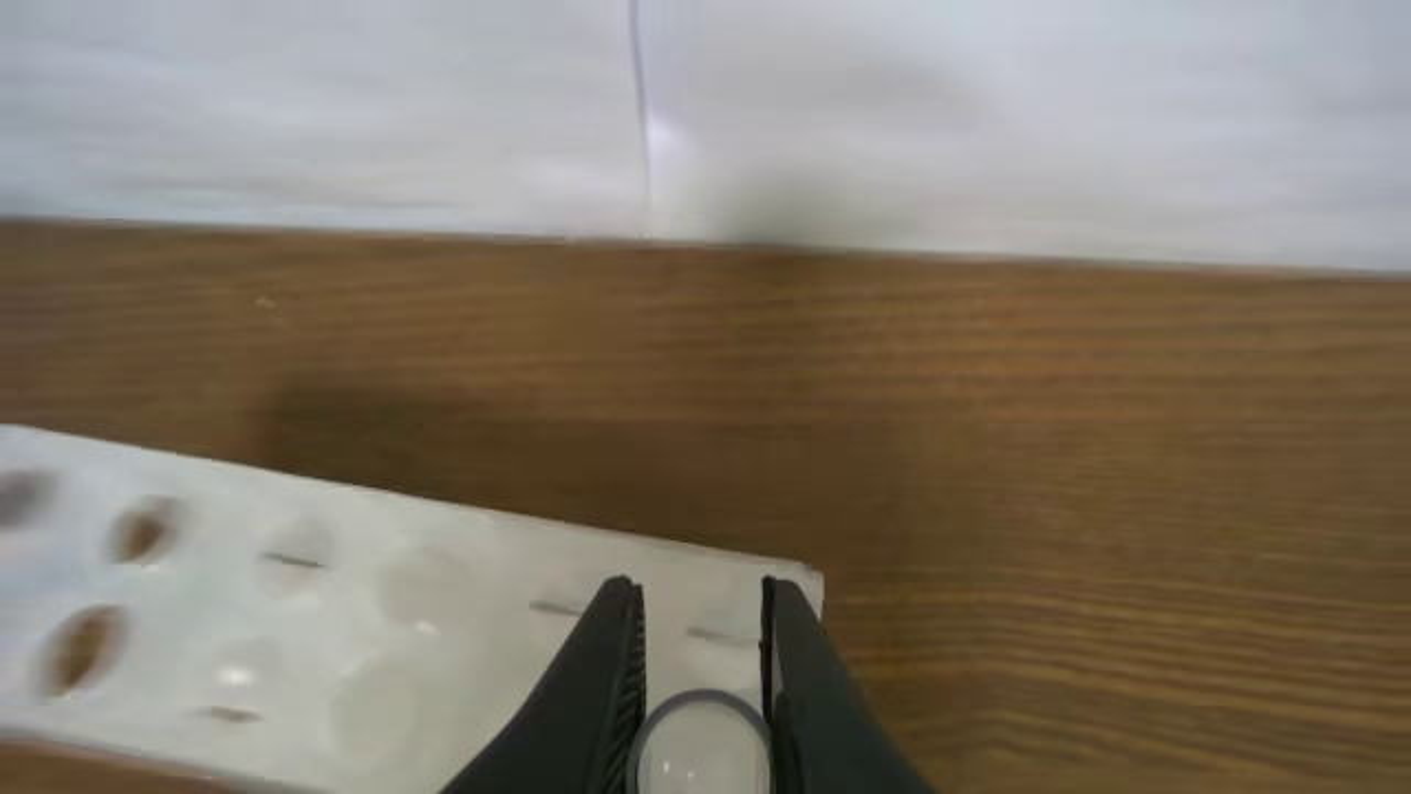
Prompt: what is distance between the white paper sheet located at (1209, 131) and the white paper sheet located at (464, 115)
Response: around 24.4 centimeters

